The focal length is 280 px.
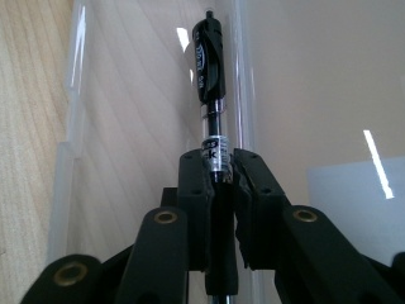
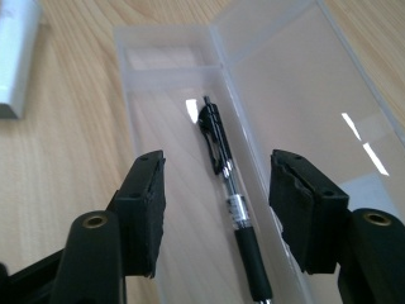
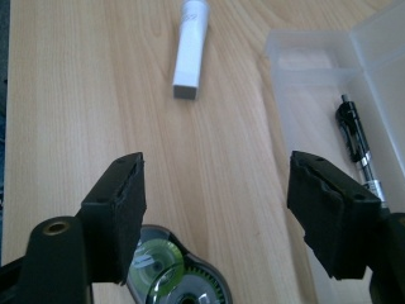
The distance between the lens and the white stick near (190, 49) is 0.215 m.
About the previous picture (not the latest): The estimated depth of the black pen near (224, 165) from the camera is 0.176 m.
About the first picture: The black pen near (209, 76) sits 0.095 m from the camera.
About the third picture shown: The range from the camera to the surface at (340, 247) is 0.073 m.
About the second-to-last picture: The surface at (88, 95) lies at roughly 0.187 m from the camera.
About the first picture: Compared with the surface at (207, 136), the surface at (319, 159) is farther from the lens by 0.055 m.
